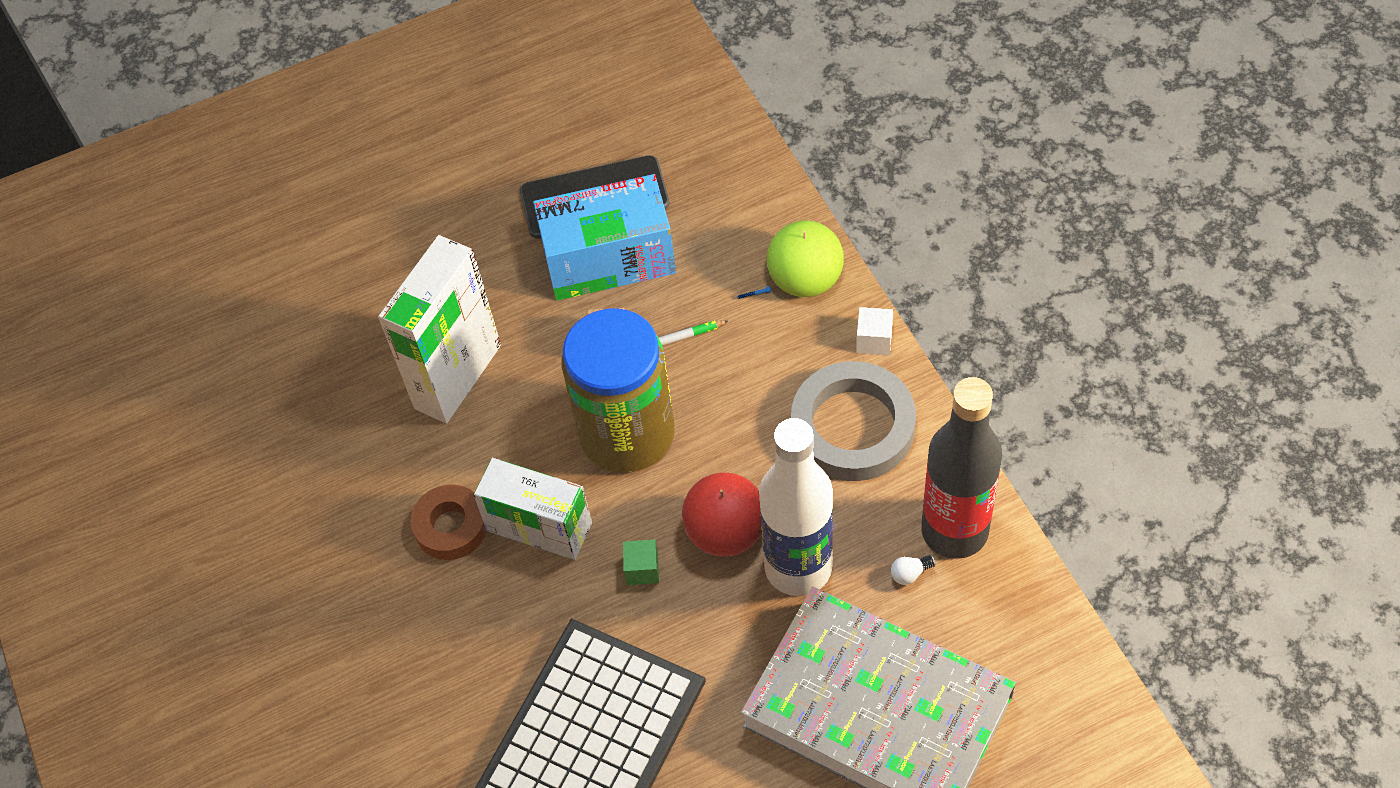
<question>I'd like to know which is nearer the camera: the spot at pixel (1073, 236) or the book at pixel (876, 700).
A: the spot at pixel (1073, 236)
B: the book at pixel (876, 700)</question>
<answer>B</answer>
<question>I'd like to know which is nearer the camera: the box at pixel (605, 237) or the spot at pixel (1033, 491).
A: the box at pixel (605, 237)
B: the spot at pixel (1033, 491)</question>
<answer>A</answer>
<question>I'd like to know which is nearer the camera: the spot at pixel (1296, 318) or the jar at pixel (618, 390).
A: the jar at pixel (618, 390)
B: the spot at pixel (1296, 318)</question>
<answer>A</answer>
<question>I'd like to know which is nearer the camera: the spot at pixel (556, 393) or the spot at pixel (958, 179).
A: the spot at pixel (556, 393)
B: the spot at pixel (958, 179)</question>
<answer>A</answer>
<question>Estimate how far from the lens the spot at pixel (329, 779) is.
A: 1.48 meters
B: 2.73 meters</question>
<answer>A</answer>
<question>Where along the depth axis is the spot at pixel (950, 554), counting from the camera?
A: 1.54 meters
B: 0.76 meters</question>
<answer>A</answer>
